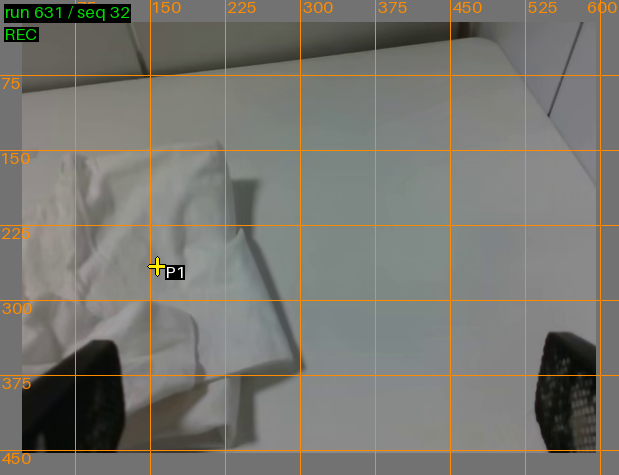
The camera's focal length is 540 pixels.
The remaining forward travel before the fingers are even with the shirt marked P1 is thirty-one centimetres.
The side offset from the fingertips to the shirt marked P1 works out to thirteen centimetres to the left.
